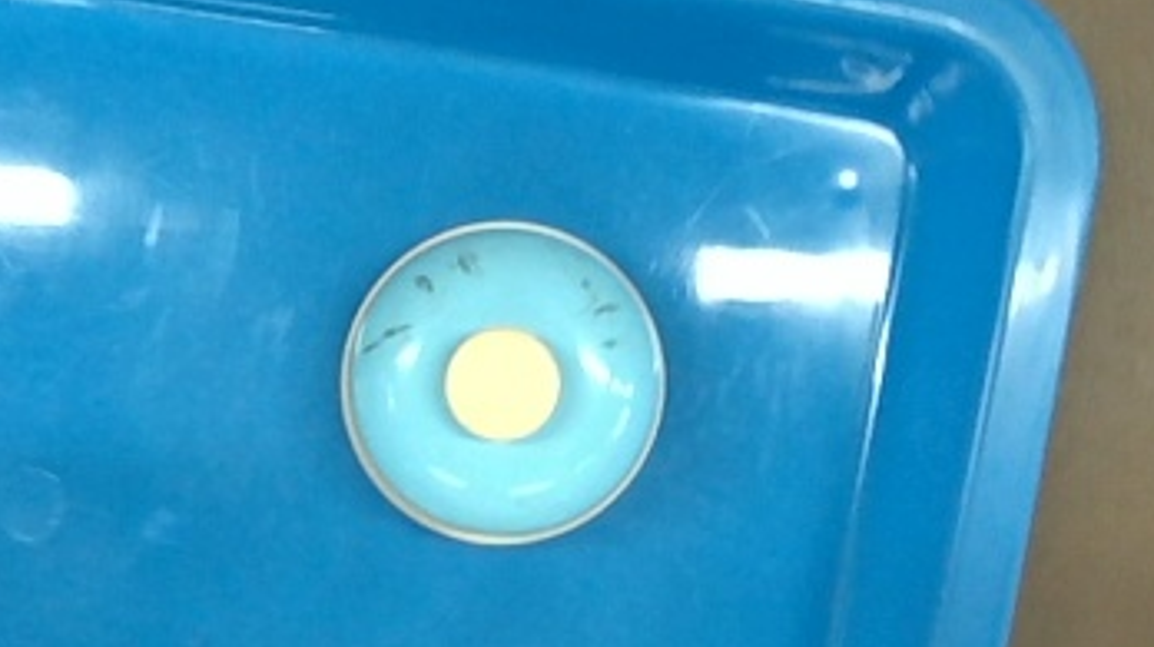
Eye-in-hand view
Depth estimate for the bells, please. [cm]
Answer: 23.2 cm
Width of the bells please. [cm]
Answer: 5.9 cm
